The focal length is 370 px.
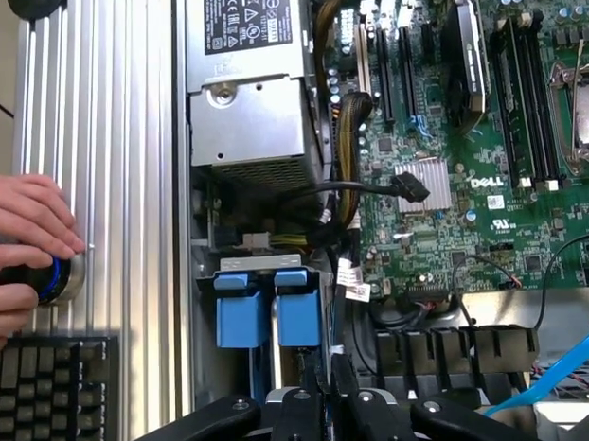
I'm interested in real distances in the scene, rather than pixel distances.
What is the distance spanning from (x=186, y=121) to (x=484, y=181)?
25.4 cm

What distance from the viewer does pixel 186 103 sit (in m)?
0.21

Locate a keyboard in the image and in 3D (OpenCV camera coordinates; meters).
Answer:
[54, 387], at (-0.220, 0.154, 0.336)

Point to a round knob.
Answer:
[52,277]

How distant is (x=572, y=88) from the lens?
31.9 centimetres

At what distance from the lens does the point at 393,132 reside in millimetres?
341

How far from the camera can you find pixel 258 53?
207 mm

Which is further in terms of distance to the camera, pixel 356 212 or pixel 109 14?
pixel 109 14

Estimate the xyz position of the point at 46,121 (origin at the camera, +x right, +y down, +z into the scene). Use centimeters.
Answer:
(-28.4, -11.3, 42.5)

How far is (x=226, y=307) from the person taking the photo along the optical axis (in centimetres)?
19.9

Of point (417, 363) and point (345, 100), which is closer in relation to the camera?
point (417, 363)

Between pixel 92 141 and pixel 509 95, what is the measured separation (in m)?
0.42

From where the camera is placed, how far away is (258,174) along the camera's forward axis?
225 mm

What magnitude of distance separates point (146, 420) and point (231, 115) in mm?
312

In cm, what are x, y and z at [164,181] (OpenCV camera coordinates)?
(-13.7, -4.1, 39.3)

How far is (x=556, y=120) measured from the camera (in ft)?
1.05

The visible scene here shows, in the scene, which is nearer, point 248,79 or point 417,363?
point 248,79

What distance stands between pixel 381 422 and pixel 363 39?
13.24 inches

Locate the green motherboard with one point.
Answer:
(447,185)

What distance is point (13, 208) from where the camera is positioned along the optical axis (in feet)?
1.09

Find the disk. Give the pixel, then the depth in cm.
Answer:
[299, 320], 19.3 cm
